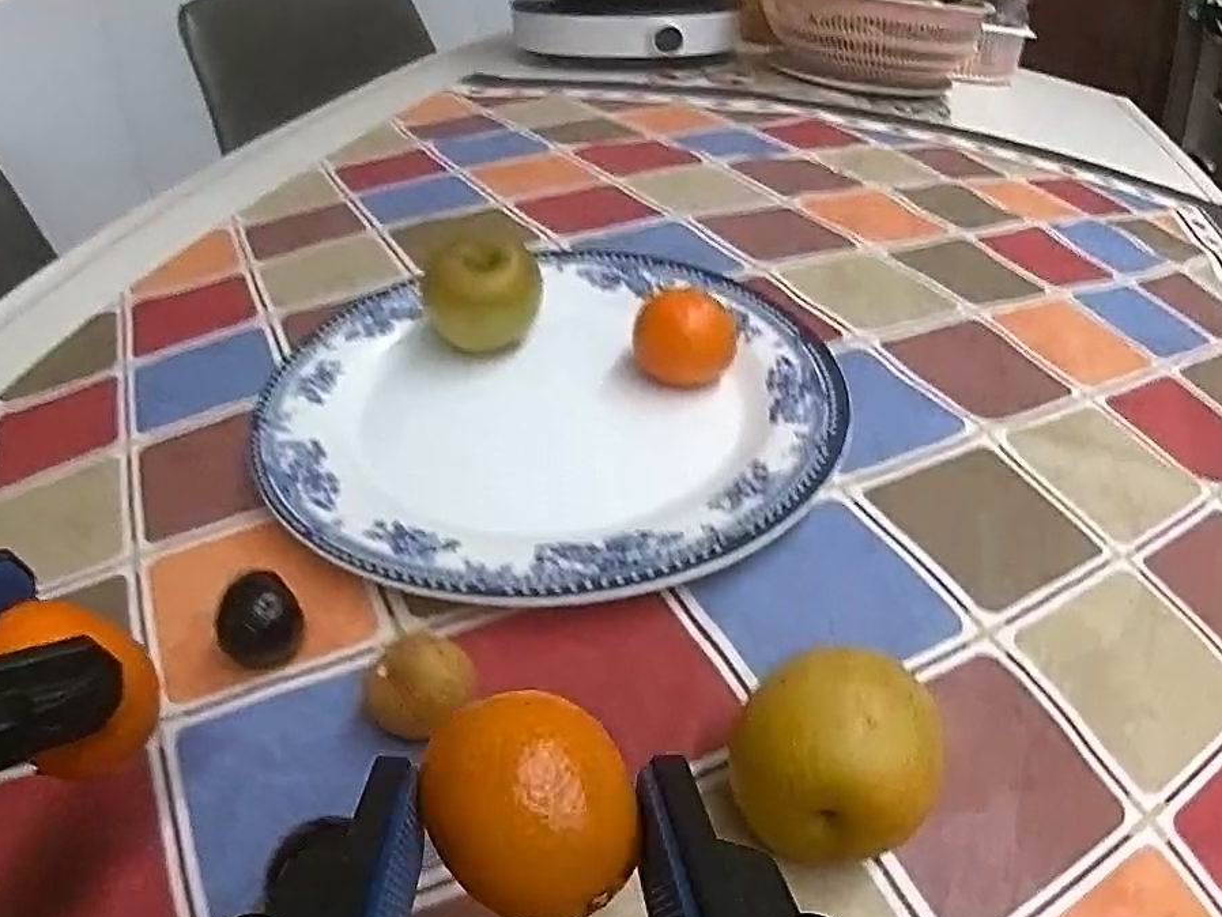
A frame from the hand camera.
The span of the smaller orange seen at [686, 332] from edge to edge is 38 mm.
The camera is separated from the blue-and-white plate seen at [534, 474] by 278 mm.
